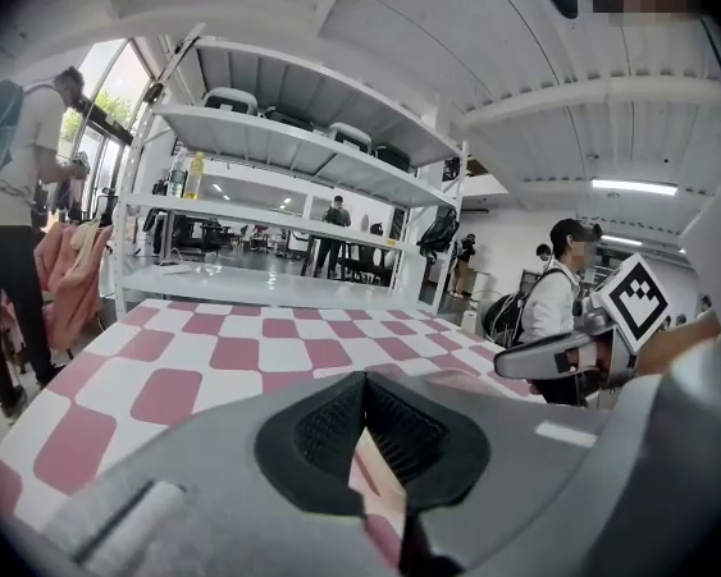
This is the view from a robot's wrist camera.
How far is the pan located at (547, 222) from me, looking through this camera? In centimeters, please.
I don't see the pan anywhere in the frame.
white shelving rack visible?
yes
If I'm looking through this camera, how far away is the spot at pixel (373, 155)? In centimeters, please.
Roughly 108.2 cm from the viewpoint.
